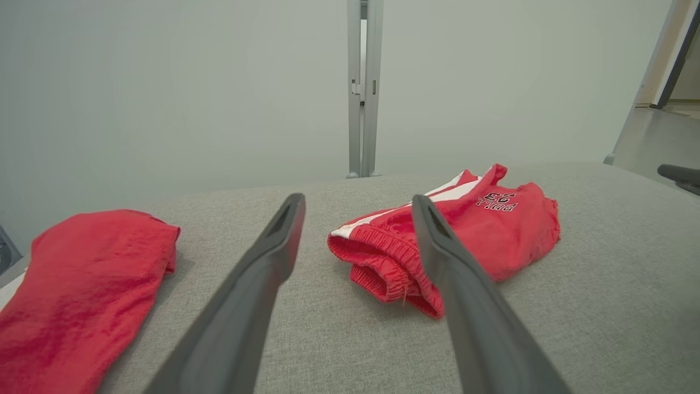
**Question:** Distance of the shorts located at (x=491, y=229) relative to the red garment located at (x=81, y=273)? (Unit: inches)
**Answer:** Roughly 14.5 in in a straight line.

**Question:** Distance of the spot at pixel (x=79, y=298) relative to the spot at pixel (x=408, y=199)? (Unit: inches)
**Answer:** Roughly 14.5 in in a straight line.

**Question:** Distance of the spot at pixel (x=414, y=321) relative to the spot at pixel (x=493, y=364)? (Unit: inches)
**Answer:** Roughly 7.4 in in a straight line.

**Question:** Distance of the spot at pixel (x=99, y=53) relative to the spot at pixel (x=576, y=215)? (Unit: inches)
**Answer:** Roughly 37.2 in in a straight line.

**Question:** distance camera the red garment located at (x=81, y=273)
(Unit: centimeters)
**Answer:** 20.7 cm or so.

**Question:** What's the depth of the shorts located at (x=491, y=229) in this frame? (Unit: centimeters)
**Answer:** About 26.9 cm.

